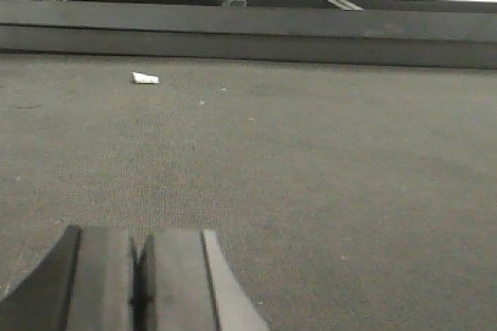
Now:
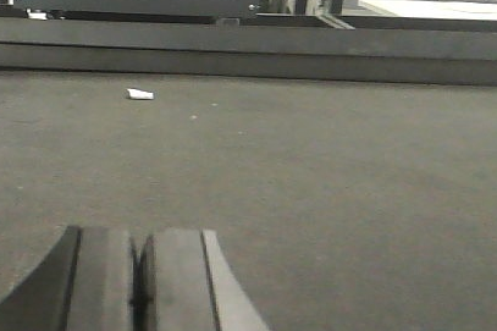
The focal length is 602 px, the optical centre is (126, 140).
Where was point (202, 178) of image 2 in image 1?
[212, 169]
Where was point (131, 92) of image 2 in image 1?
[136, 76]
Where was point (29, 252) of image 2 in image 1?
[27, 250]
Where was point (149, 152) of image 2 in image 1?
[156, 140]
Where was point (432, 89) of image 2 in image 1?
[451, 74]
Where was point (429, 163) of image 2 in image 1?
[453, 152]
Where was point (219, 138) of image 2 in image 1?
[229, 125]
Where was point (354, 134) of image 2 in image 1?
[372, 121]
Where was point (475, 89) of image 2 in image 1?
[496, 74]
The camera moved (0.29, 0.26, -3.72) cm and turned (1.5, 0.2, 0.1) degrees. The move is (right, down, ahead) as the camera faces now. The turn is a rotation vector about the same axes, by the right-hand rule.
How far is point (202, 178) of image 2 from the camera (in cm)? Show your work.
Same point in image 1: (212, 169)
Lens distortion: small
Without the rotation = (212, 169) rotated by (-1.5, -0.2, -0.1) degrees = (210, 185)
Parallax in x = 210 − 202 = 8 px, too small to triangulate
Depth ≈ 57.4 cm
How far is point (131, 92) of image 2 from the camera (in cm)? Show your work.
Same point in image 1: (136, 76)
Lens distortion: small
Without the rotation = (136, 76) rotated by (-1.5, -0.2, -0.1) degrees = (134, 92)
Parallax in x = 134 − 131 = 3 px, too small to triangulate
Depth ≈ 84.7 cm
